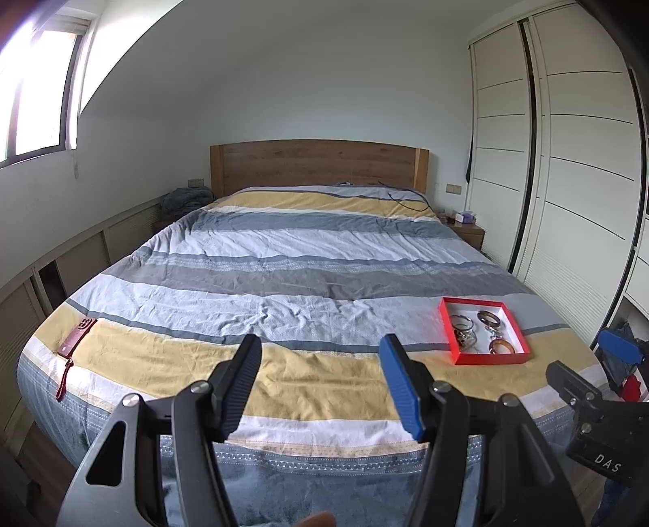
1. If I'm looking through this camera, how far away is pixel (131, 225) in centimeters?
About 144.5 centimeters
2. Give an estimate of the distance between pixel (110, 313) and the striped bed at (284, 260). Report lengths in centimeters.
About 60.5 centimeters
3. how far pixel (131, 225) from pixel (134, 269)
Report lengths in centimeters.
About 105.7 centimeters
